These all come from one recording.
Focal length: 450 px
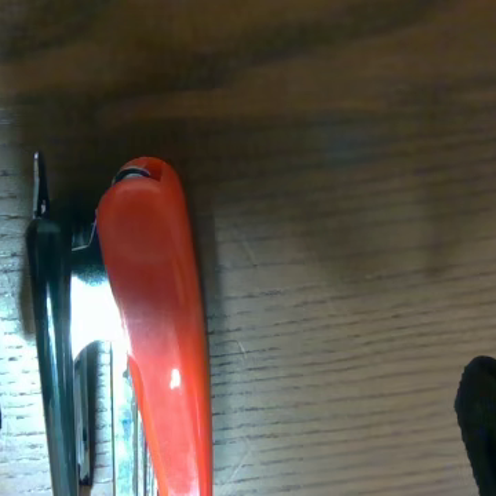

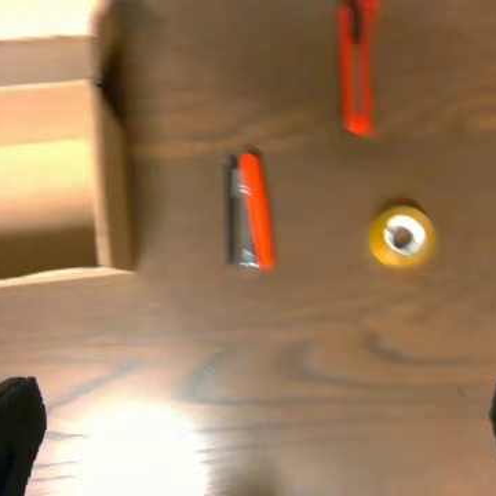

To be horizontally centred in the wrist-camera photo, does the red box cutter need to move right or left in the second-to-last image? right
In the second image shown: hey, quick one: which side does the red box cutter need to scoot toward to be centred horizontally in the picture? left
